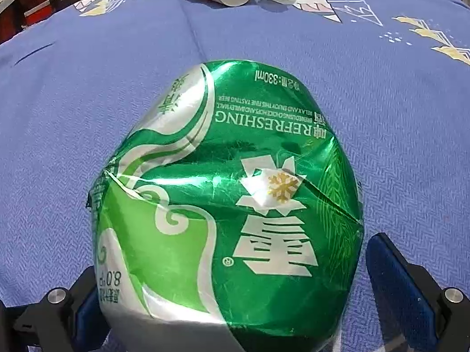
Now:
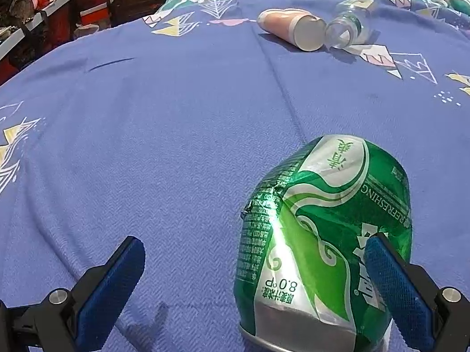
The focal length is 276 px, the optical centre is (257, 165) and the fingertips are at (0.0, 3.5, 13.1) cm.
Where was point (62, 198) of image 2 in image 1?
out of view
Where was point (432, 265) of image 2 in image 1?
[400, 229]
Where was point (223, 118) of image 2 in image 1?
[129, 83]
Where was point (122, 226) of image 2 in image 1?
[22, 217]
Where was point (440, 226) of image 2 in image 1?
[402, 176]
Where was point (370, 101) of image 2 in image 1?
[300, 43]
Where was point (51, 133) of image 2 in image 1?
out of view
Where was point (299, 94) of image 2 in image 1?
[215, 45]
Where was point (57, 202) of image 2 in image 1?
out of view
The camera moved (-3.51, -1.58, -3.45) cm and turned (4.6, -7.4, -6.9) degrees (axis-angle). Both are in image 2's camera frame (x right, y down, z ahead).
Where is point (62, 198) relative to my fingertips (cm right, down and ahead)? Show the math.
Match in image 1: out of view, so can't triangulate
Depth: about 17.5 cm
Right of the camera: about -15.2 cm
Down from the camera: about 2.6 cm
From the fingertips = (right, down, depth) - fingertips = (-15.2, 2.6, 17.5) - (0.0, 3.5, 13.1) = (-15.2, -0.9, 4.4) cm
Is that point where the fingertips would close? no
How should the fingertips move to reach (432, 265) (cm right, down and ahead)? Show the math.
Match in image 1: (400, 229)
Lens distortion: too large to triangulate
Depth: about 14.0 cm
Right of the camera: about 11.0 cm
Down from the camera: about 6.4 cm
From the fingertips = (right, down, depth) - fingertips = (11.0, 6.4, 14.0) - (0.0, 3.5, 13.1) = (11.0, 2.9, 0.9) cm
Is that point where the fingertips would close? no
